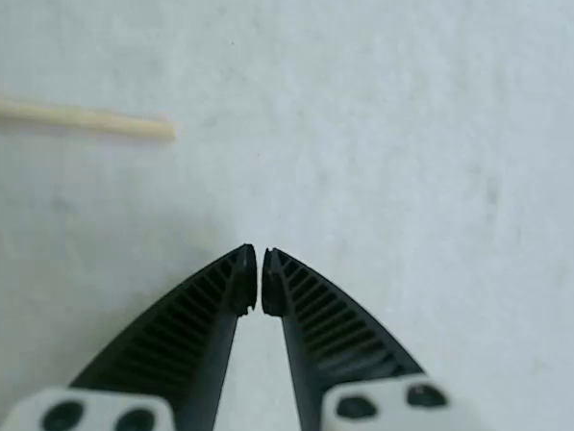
far object the spot at x=58, y=410 vs the spot at x=371, y=176: The spot at x=371, y=176.
the spot at x=312, y=115 to the spot at x=320, y=34 straight line: 3 cm.
sensor-to-spot at x=237, y=25 distance: 16 cm.
viewer distance to the spot at x=311, y=339: 9 cm.
depth reading for the spot at x=312, y=115: 17 cm.
